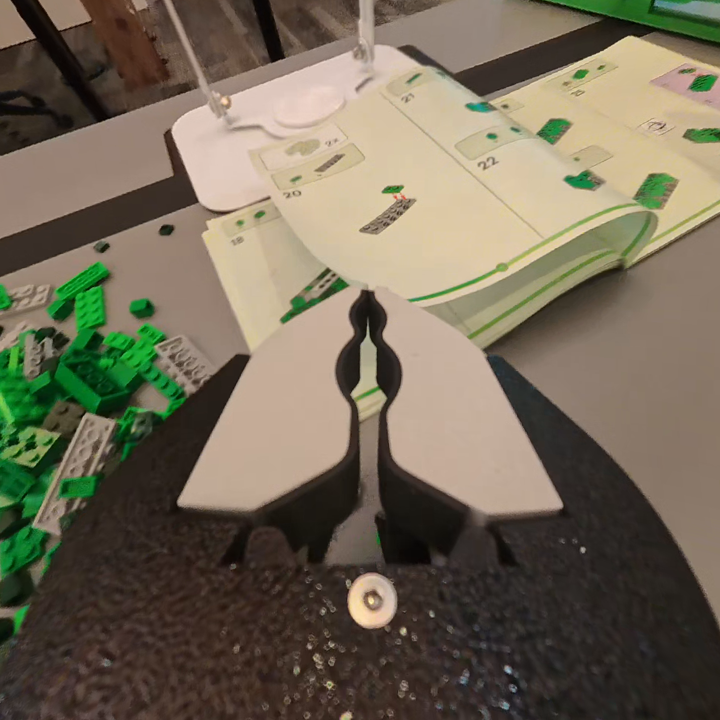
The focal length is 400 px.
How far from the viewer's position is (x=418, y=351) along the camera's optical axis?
3.85 inches

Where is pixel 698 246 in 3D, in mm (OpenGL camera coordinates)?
(182, 62, -207)

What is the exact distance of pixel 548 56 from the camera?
1.055 feet

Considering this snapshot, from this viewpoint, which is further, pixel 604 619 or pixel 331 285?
pixel 331 285

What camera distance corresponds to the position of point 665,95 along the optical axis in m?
0.268

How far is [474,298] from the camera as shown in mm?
193

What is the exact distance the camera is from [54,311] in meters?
0.246

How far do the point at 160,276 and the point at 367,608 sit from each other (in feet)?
0.840

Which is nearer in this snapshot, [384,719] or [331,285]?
[384,719]

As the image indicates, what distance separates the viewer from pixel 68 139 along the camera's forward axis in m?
0.371

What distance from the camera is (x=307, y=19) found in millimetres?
2090

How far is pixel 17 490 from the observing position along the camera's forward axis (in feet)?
0.602

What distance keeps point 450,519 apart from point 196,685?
40 millimetres

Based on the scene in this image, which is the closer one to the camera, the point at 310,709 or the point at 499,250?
the point at 310,709

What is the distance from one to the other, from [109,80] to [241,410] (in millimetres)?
2806

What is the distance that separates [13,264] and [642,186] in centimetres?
42.3

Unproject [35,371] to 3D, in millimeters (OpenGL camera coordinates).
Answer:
(-169, -4, -217)
